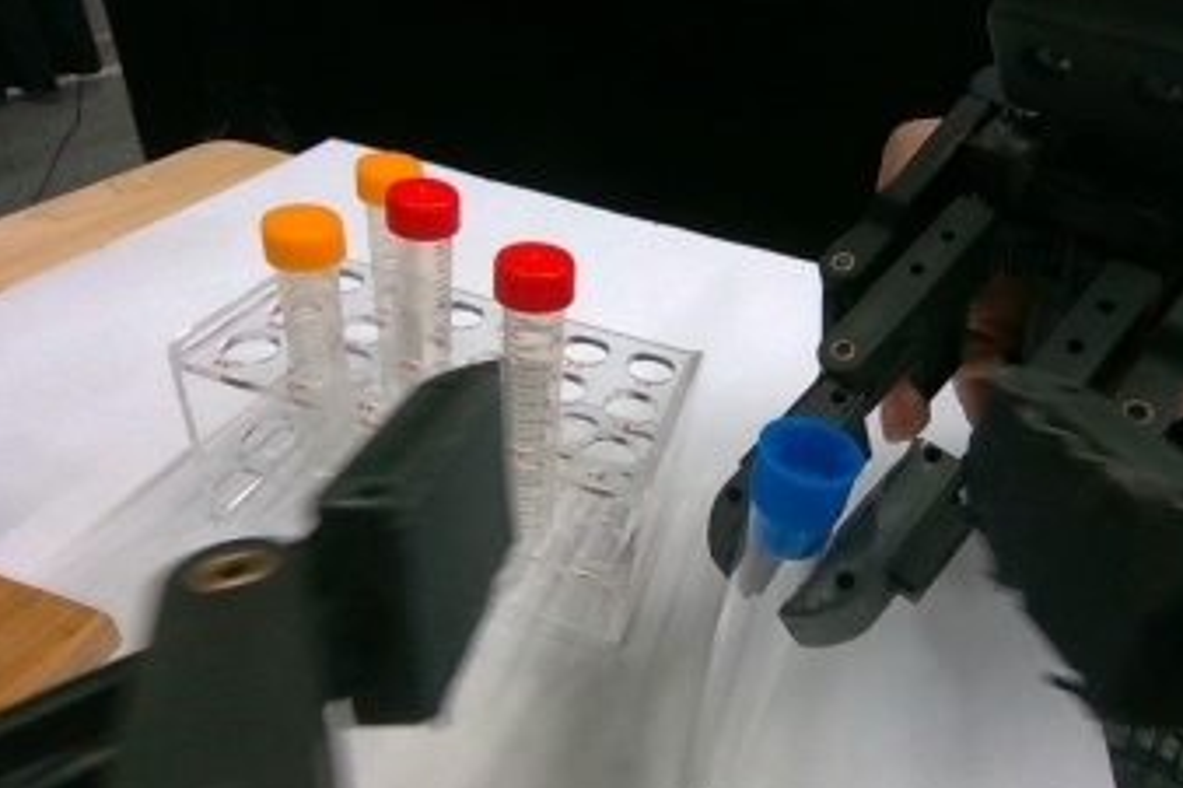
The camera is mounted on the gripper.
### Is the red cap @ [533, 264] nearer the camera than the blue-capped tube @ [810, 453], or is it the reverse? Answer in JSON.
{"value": "blue-capped tube"}

